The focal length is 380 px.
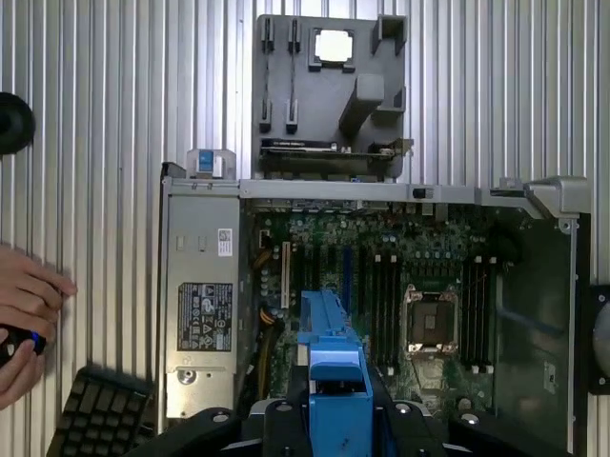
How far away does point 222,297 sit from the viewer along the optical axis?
34.9cm

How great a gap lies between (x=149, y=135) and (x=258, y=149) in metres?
0.151

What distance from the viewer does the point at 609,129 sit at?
0.539 meters

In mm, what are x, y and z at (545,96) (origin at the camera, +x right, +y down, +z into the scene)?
(348, -197, 535)

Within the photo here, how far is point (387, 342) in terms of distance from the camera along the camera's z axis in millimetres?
501

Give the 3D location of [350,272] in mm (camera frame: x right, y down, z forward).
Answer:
(61, 53, 499)

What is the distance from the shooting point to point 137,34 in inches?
20.11

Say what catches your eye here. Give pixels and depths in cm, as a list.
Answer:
- black keyboard [99, 408]: 47.3 cm

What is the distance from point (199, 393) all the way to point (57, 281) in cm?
28.4

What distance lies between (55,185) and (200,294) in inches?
12.33

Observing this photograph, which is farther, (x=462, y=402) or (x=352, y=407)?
(x=462, y=402)

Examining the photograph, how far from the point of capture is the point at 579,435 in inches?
14.29

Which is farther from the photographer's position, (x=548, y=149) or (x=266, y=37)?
(x=548, y=149)

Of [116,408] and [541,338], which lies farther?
[116,408]

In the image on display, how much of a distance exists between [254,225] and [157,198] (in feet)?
0.496

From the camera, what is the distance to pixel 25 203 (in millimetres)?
503

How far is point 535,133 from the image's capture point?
0.533 meters

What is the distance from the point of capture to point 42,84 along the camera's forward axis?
0.507m
